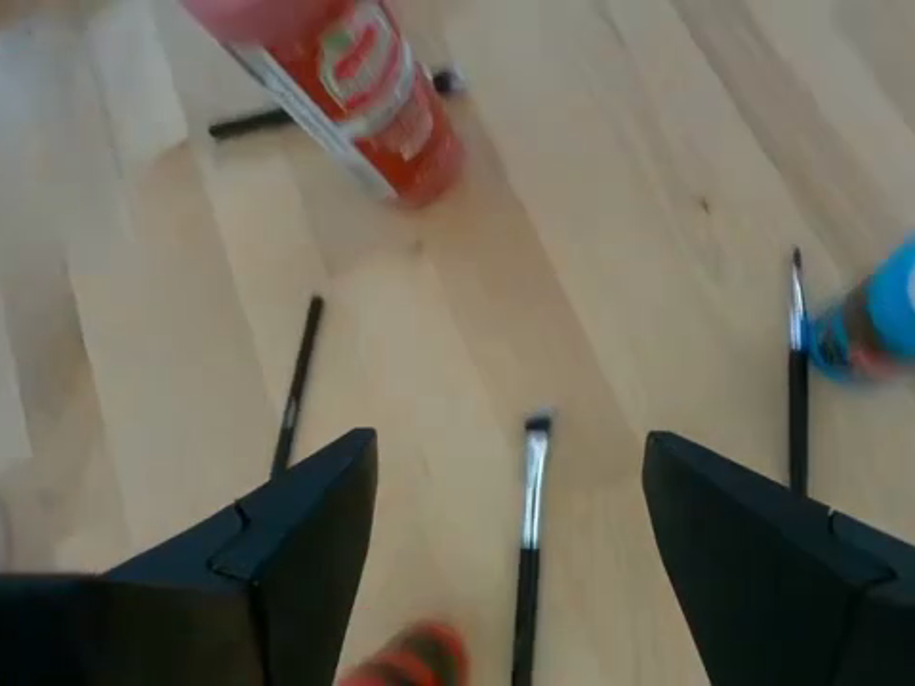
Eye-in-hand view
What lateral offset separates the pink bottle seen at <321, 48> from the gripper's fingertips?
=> left 0.048m
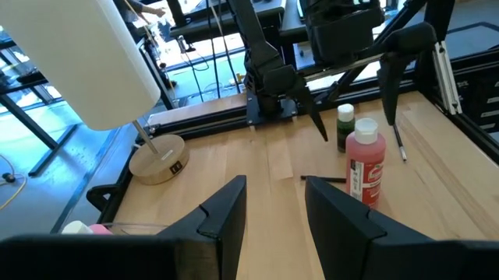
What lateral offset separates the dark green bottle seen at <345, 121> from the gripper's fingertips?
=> right 0.159m
